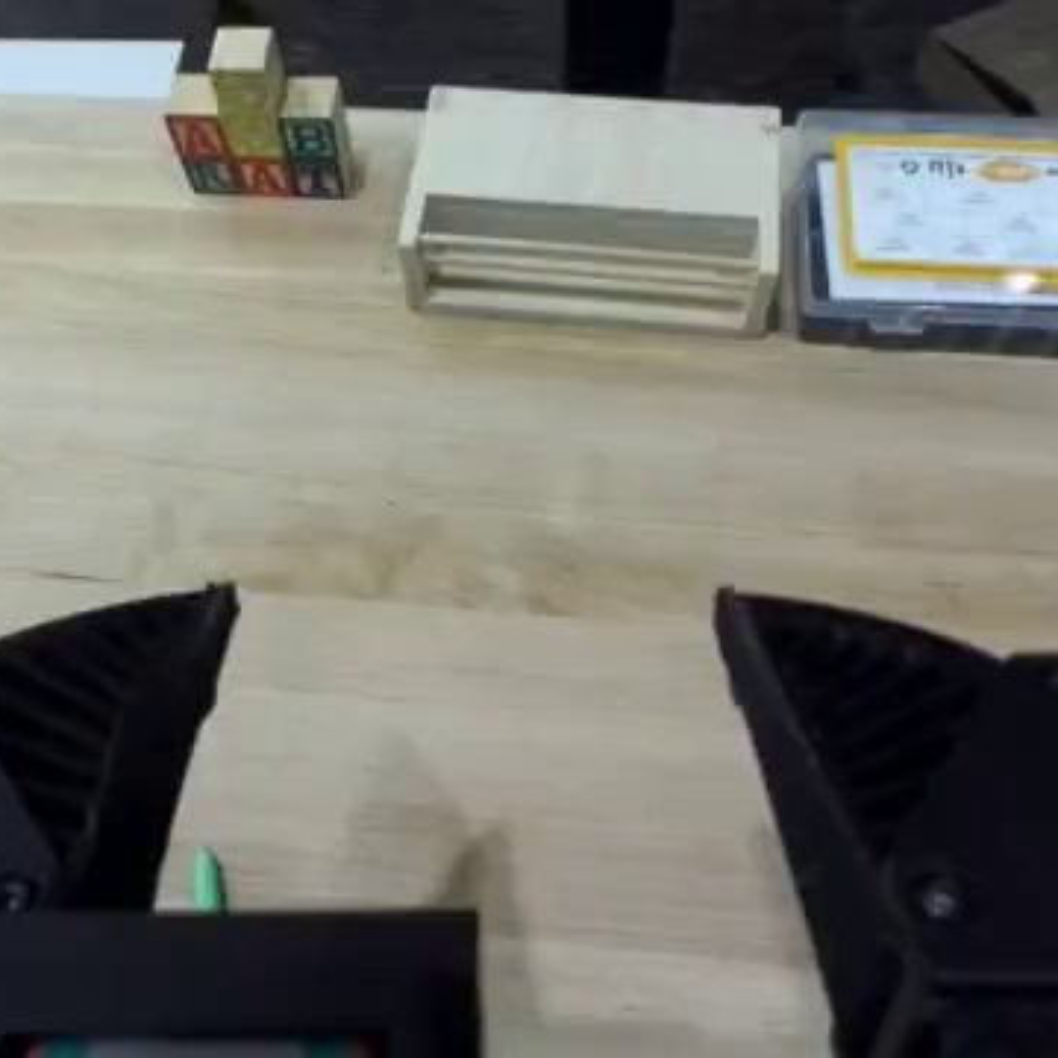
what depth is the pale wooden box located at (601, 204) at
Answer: 535 mm
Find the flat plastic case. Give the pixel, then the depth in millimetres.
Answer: (1012, 218), 536 mm
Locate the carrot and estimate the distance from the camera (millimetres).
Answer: There isn't a carrot in this view.
